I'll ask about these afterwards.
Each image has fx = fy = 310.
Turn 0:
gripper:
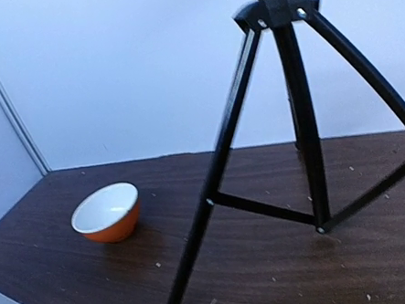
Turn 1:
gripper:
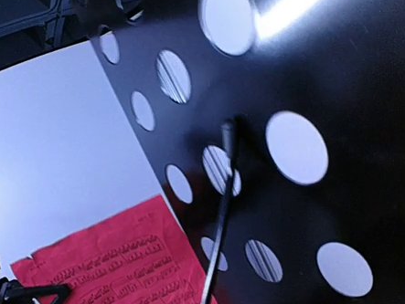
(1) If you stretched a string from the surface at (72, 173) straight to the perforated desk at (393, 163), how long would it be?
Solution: About 27.0 inches.
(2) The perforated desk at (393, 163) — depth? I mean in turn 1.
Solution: About 2.5 inches.
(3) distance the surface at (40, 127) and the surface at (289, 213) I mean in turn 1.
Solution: About 26.6 inches.
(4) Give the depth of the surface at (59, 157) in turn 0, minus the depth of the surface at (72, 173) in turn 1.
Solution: 8.0 inches.
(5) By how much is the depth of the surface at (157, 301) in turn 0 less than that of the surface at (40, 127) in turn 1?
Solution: 11.8 inches.
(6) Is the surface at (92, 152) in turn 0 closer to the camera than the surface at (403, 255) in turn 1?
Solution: No.
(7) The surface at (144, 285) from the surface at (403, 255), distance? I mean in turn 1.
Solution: About 12.4 inches.
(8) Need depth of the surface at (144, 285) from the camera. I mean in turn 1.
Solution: About 13.0 inches.
